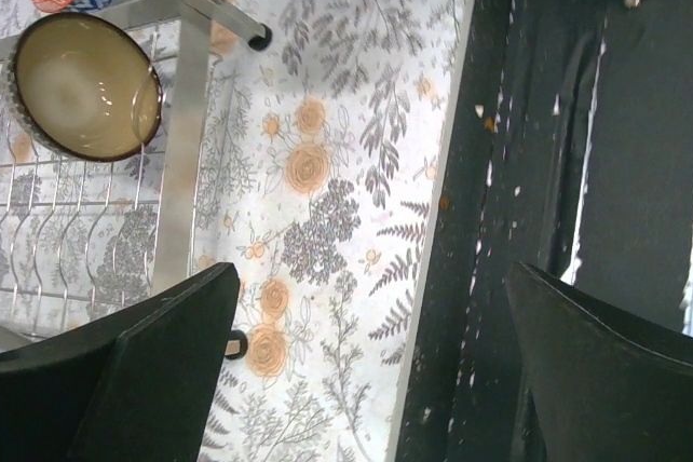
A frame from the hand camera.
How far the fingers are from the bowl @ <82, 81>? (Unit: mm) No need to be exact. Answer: 340
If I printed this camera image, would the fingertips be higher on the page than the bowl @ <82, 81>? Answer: no
